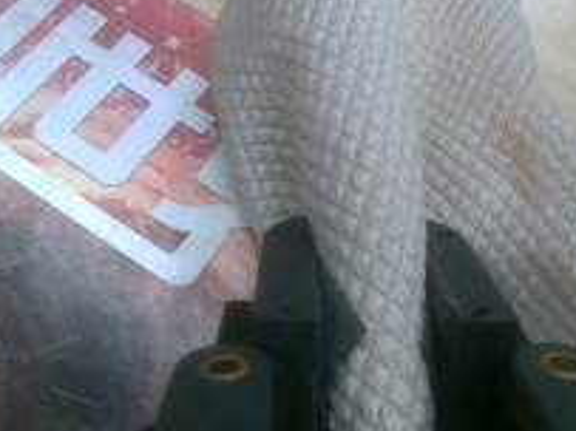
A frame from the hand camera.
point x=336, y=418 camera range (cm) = 7.5
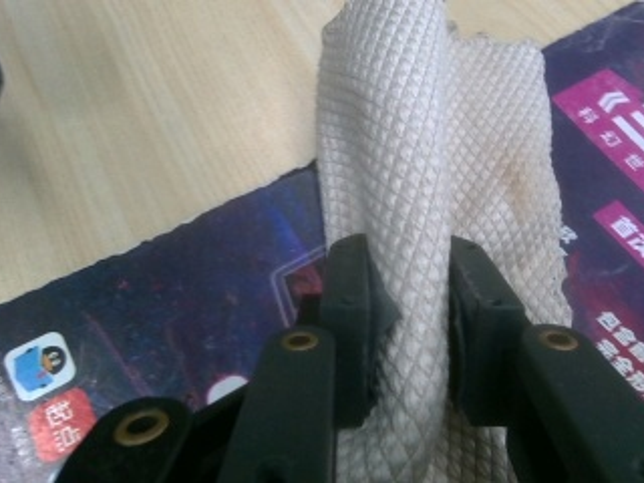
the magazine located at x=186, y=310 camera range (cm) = 11.3
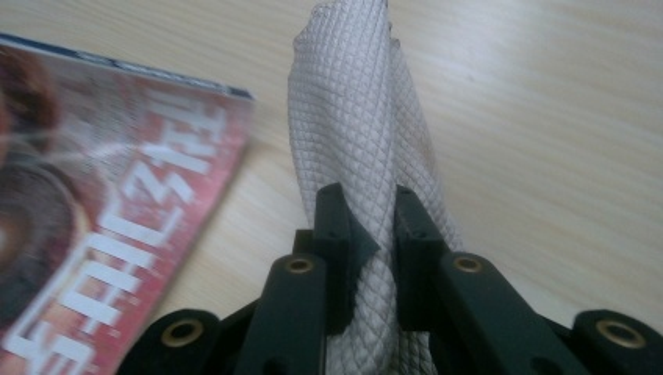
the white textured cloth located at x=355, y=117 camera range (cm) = 9.5
